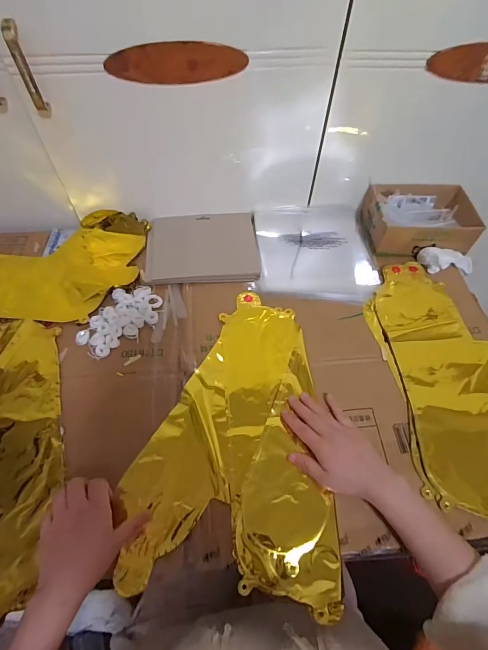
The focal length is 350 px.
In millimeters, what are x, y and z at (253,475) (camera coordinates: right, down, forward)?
(13, 197, 456)

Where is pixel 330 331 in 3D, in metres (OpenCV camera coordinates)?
(0.144, 0.011, 0.578)

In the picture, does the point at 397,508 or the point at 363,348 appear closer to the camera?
the point at 397,508

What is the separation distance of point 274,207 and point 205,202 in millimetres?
143

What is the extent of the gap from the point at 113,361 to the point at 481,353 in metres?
0.571

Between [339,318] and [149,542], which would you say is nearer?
[149,542]

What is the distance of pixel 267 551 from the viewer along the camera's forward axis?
0.413m

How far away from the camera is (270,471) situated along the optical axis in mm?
460

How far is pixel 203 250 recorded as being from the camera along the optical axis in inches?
25.91

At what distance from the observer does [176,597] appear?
1.579ft

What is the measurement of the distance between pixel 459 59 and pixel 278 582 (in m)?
0.742

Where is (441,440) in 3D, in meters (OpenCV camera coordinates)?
(0.272, 0.159, 0.480)

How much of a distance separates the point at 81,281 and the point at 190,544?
0.448 m

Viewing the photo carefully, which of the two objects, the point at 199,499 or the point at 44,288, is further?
the point at 44,288

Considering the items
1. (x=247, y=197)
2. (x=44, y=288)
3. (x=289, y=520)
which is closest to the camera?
(x=289, y=520)

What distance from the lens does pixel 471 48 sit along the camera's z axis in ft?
1.625

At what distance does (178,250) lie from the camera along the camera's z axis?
25.75 inches

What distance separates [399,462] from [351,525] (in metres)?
0.106

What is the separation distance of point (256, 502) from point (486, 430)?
1.095 feet

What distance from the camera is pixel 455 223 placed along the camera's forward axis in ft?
2.205

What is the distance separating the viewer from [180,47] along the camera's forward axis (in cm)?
48.0

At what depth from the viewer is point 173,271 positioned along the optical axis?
622 millimetres

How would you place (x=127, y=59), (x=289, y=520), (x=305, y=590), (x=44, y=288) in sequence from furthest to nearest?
(x=44, y=288), (x=127, y=59), (x=289, y=520), (x=305, y=590)
